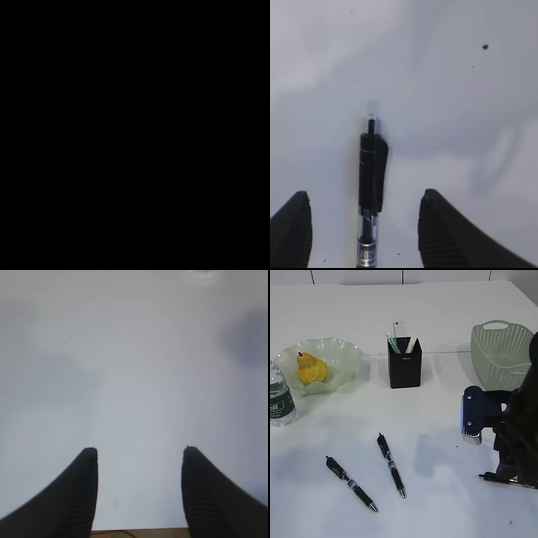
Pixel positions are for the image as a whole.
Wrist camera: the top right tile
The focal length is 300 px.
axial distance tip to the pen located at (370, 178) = 44 millimeters
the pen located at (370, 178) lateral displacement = right 5 millimeters
